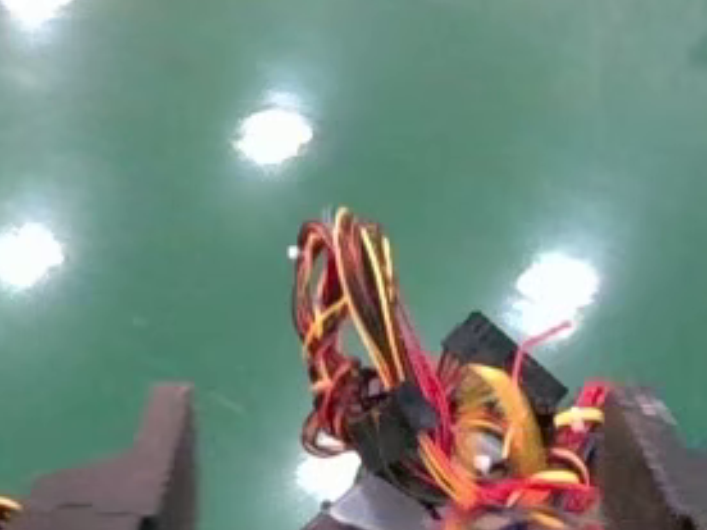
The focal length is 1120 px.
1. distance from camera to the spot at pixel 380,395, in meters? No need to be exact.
0.45 meters
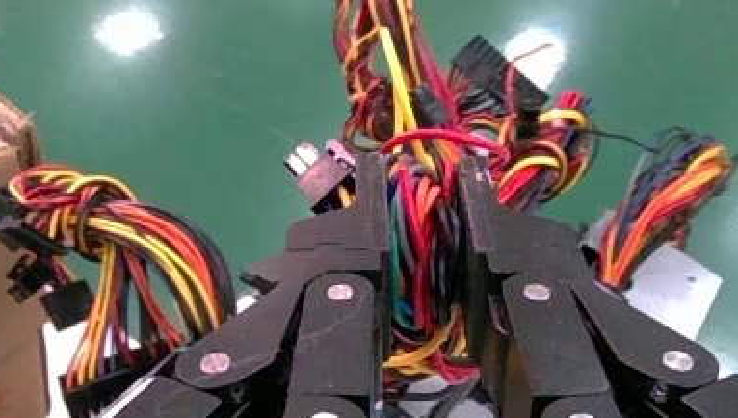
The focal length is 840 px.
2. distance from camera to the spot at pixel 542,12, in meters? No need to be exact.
2.66 meters
